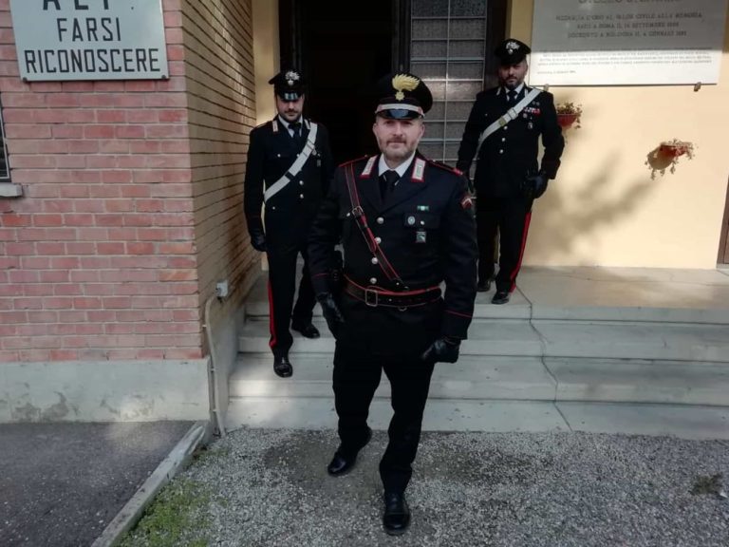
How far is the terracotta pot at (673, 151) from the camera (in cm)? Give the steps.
Opposite edges: (658, 149), (688, 152)
Physical size: about 26.3 cm
Size in the image = sqrt((688 - 658)^2 + (152 - 149)^2) = 30 px
Focal length: about 540 px
Distance = focal length * physical size / size in the image = 540 * 26.3 / 30 = 473.4 cm
